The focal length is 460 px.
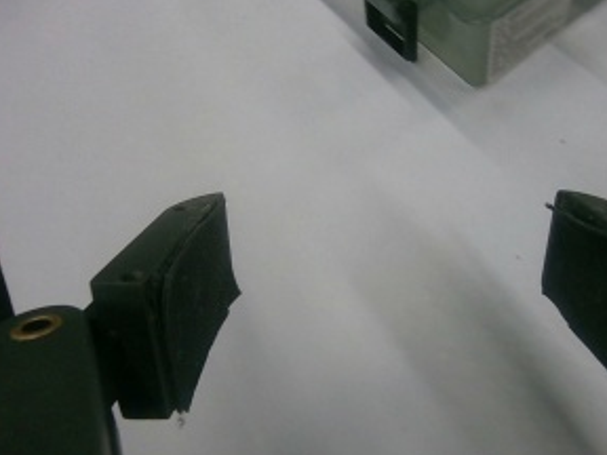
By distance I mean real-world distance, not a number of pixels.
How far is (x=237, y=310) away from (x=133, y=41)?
0.15 meters

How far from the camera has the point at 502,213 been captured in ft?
0.45

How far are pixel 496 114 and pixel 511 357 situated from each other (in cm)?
8.1

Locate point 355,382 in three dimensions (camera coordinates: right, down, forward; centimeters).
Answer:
(1.5, 4.4, 12.9)

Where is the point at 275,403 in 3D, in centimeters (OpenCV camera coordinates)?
(-0.8, 5.0, 13.0)

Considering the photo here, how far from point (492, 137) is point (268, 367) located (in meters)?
0.10

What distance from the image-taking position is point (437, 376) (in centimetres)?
12.4

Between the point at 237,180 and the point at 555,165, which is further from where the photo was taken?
the point at 237,180

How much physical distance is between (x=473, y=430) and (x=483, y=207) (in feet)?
0.21

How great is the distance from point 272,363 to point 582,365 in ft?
0.28

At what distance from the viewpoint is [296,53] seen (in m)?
0.19

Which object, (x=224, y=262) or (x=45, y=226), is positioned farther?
(x=45, y=226)

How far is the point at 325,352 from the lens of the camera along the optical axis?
0.437 ft

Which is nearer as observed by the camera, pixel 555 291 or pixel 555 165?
pixel 555 291

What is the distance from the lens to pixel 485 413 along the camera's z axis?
11.6 cm

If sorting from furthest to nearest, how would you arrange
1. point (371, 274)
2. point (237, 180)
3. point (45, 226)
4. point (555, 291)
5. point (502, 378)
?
point (45, 226), point (237, 180), point (371, 274), point (502, 378), point (555, 291)

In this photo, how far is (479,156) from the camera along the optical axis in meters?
0.15

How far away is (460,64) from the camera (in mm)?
155

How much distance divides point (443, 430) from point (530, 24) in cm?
12.8

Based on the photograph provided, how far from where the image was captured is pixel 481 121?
15.1 cm

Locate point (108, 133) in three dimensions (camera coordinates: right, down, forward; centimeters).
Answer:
(-8.0, -3.9, 20.1)

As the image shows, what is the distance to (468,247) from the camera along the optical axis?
0.444 feet

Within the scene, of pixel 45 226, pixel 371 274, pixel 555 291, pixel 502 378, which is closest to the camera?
pixel 555 291
